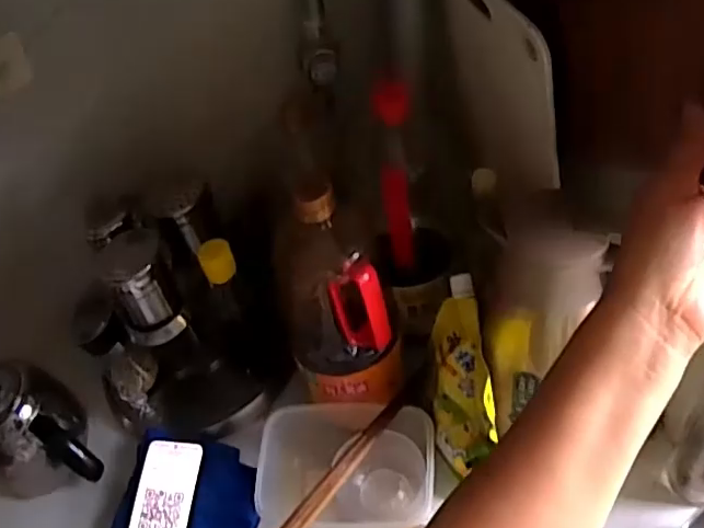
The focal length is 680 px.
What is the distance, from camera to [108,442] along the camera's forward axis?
0.748 metres

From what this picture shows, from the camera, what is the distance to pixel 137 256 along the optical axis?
2.255 ft

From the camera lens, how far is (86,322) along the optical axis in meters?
0.683

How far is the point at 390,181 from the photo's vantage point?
24.63 inches

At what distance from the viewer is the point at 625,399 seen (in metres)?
0.281

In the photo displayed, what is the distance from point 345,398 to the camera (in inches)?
25.50

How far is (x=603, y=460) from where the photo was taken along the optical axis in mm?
281

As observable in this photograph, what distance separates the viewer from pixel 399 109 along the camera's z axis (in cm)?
60.1
